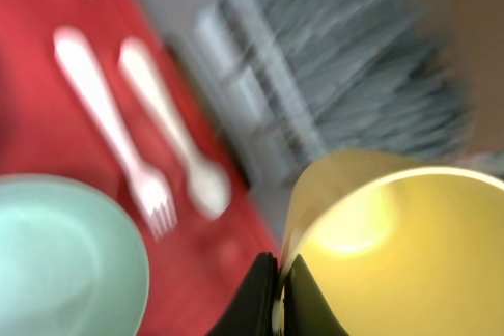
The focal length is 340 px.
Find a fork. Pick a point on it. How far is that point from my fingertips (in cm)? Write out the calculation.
Where the fingertips would meet: pixel (278, 269), depth ≈ 9.5 cm
Fork: pixel (75, 54), depth ≈ 22.5 cm
Ahead = object depth - fingertip depth = 22.5 - 9.5 = 13.0 cm
Right of the fingertips ≈ -13.8 cm
Down from the fingertips ≈ -9.8 cm
Straight-line distance = √(ahead² + right² + down²) = √(13.0² + (-13.8)² + (-9.8)²) = 21.3 cm
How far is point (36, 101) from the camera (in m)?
0.210
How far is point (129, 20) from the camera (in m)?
0.255
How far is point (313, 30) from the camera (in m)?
0.423
